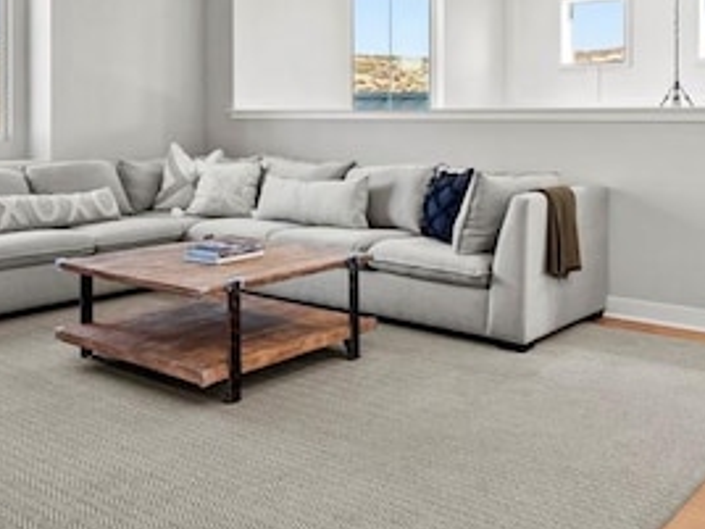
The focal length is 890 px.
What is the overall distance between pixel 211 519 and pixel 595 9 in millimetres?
7503

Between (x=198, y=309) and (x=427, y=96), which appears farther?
(x=427, y=96)

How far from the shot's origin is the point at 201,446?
3.09 m

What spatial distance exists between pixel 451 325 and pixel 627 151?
53.7 inches

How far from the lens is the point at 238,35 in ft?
21.1

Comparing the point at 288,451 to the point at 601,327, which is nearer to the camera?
the point at 288,451

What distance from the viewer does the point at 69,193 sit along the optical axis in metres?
5.48

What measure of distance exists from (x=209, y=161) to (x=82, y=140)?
85 centimetres

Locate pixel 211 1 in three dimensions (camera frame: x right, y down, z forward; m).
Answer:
(-1.05, -1.97, 6.50)

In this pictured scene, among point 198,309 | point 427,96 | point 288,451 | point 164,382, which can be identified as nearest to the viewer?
point 288,451

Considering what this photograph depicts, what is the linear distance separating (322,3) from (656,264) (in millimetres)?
3713

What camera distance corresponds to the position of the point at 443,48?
336 inches

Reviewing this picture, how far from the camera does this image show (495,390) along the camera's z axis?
11.8 feet

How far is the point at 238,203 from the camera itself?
5641 millimetres

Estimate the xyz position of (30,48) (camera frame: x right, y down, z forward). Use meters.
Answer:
(-2.11, -1.42, 5.80)

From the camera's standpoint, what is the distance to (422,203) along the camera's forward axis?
496cm

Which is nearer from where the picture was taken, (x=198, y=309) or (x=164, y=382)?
(x=164, y=382)

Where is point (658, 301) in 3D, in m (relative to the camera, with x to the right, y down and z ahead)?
(1.60, 0.18, 4.68)

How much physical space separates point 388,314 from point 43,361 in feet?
5.36

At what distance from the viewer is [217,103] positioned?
6.58 metres

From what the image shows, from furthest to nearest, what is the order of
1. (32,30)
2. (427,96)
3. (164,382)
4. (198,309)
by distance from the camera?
(427,96) > (32,30) > (198,309) > (164,382)

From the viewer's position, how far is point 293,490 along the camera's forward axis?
2.74 meters

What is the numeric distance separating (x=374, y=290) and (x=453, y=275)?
0.53 m
